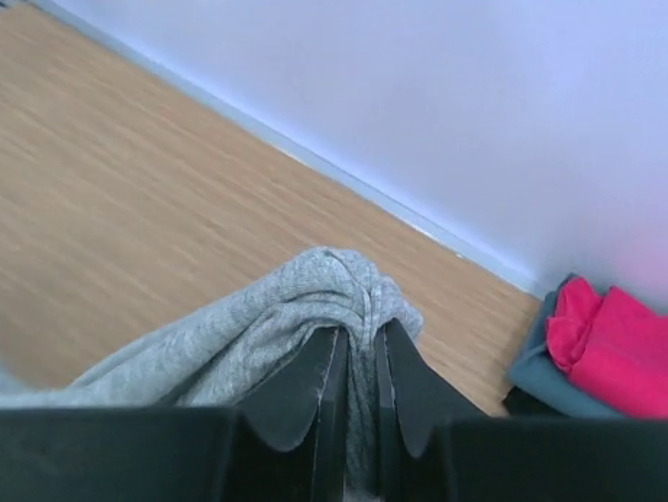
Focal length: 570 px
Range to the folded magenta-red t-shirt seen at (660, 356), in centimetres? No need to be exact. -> Its depth is about 57 centimetres.
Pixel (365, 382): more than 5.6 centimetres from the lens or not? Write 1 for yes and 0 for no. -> 1
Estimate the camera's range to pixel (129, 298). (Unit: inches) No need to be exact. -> 25 inches, roughly.
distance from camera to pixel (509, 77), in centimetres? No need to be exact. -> Pixel (509, 77) sits about 58 centimetres away.
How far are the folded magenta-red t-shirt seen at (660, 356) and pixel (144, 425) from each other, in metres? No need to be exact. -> Best guess: 0.65 metres.
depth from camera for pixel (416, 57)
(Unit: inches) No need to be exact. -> That's 25 inches.
